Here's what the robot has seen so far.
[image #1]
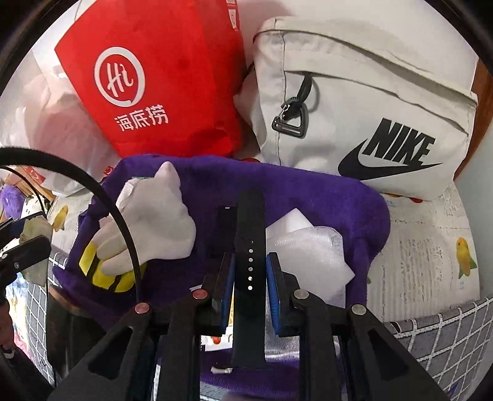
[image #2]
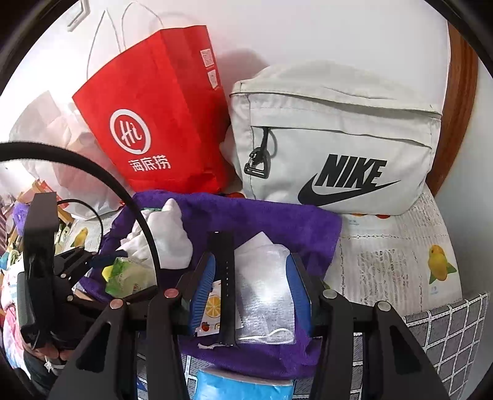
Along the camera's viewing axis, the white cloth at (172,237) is 24 centimeters out.
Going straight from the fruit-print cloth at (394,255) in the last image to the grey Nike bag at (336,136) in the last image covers 18 centimeters.
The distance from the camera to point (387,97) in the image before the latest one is 12 centimeters.
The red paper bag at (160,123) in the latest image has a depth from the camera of 21 centimeters.
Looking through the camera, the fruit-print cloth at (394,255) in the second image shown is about 20 centimeters away.
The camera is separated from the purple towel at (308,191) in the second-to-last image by 19 centimeters.
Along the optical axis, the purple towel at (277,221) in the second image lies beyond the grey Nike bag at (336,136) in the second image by 6 centimeters.
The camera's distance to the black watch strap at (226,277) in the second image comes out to 20 centimeters.
